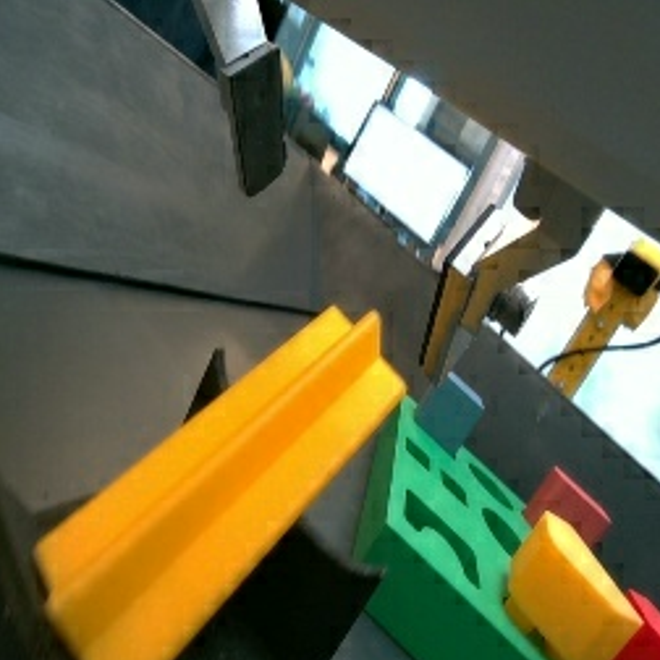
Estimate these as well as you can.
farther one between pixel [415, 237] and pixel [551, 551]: Pixel [415, 237]
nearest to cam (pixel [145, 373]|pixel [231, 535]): Pixel [231, 535]
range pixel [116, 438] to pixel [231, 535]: 13 cm
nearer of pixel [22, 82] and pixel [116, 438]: Pixel [116, 438]
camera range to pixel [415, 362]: 60 cm
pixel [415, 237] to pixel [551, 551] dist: 180 cm
